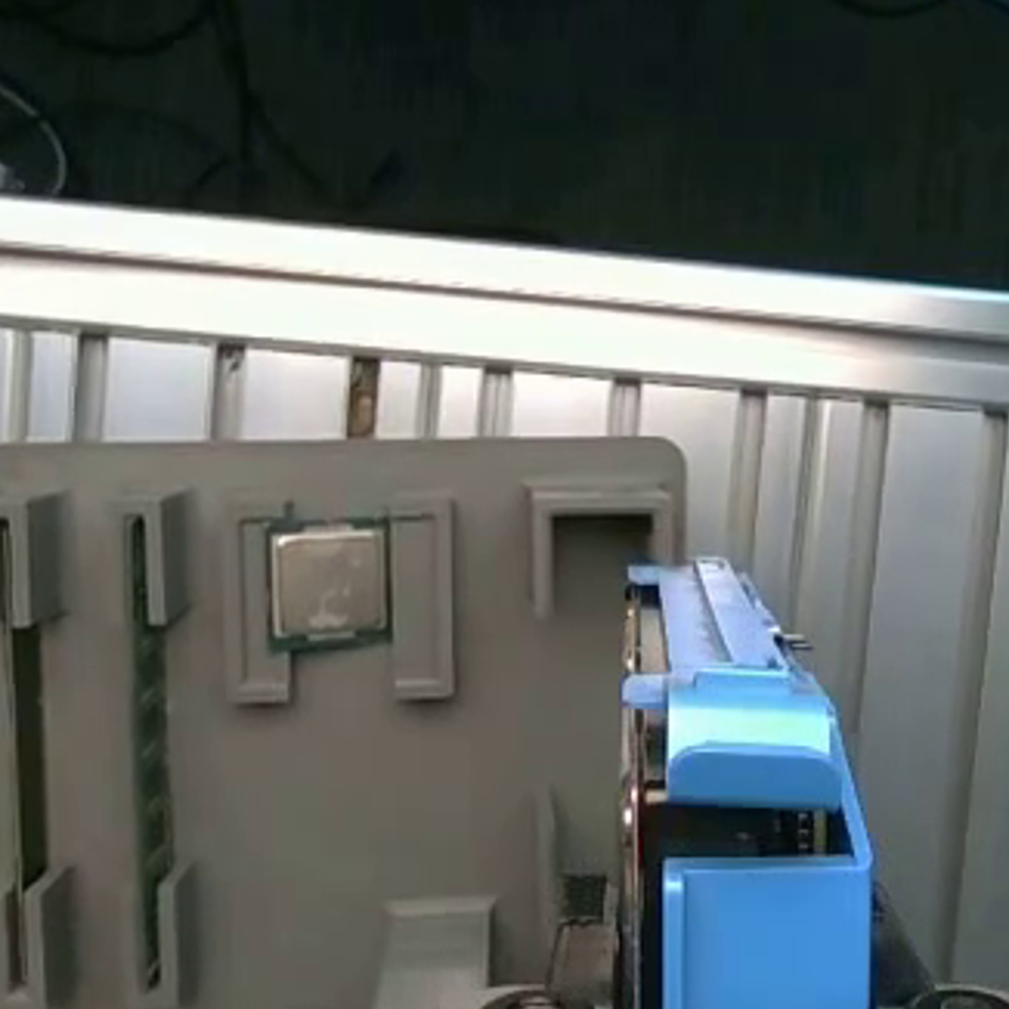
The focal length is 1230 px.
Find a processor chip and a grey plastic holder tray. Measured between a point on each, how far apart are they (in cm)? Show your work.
Processor chip: at (332, 586), depth ≈ 35.3 cm
Grey plastic holder tray: at (487, 626), depth ≈ 36.5 cm
Gap across the image ≈ 4.5 cm
Depth gap = 36.5 - 35.3 = 1.2 cm
Straight-line distance = √(gap across the image² + depth gap²) = √(4.5² + 1.2²) = 4.7 cm
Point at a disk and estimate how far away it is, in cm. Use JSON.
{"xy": [759, 936], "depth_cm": 11.4}
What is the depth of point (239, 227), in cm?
36.1
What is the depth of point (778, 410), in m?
0.381
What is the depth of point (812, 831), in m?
0.124
